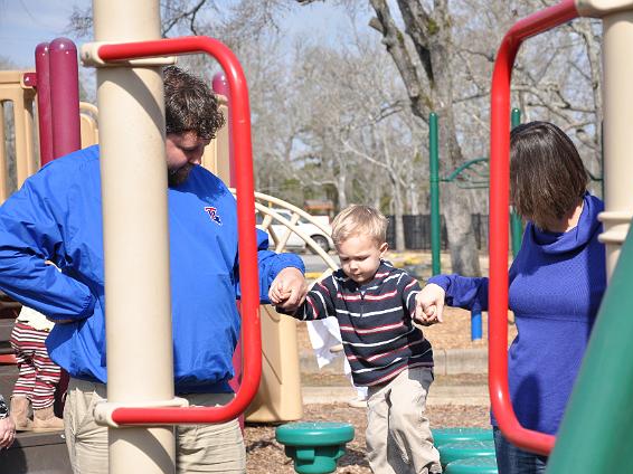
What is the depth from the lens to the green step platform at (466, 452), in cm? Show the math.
Edges: (440, 456), (493, 444)
Physical span across the view ≈ 27.8 cm
Apparent span = √((493 - 440)² + (456 - 444)²) = 54 px
Focal length ≈ 1090 px
Depth = focal length × physical span / apparent span = 1090 × 27.8 / 54 = 561.1 cm
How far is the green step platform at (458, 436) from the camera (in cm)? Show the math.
Edges: (433, 437), (491, 430)
Physical span across the view ≈ 32.5 cm
Apparent span = √((491 - 433)² + (437 - 430)²) = 58 px
Depth = focal length × physical span / apparent span = 1090 × 32.5 / 58 = 610.8 cm
